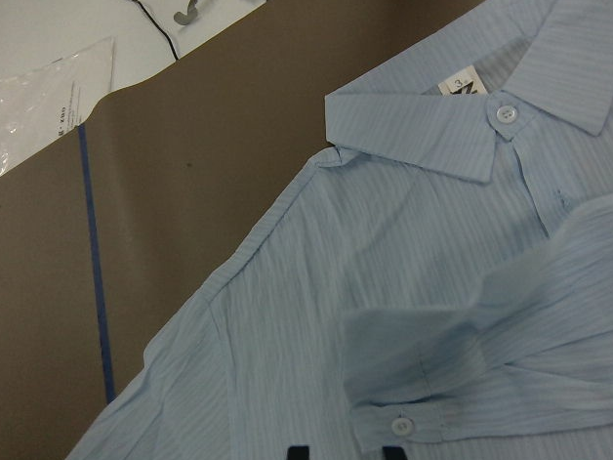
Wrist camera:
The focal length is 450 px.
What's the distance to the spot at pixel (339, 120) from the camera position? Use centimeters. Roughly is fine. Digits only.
34
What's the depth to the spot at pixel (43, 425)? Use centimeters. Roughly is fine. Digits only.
40
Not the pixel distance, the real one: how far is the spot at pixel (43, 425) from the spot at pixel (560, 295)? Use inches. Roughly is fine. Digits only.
17
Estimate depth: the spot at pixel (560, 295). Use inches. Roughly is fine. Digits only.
10
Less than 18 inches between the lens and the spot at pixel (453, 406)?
yes
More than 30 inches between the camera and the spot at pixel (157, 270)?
no
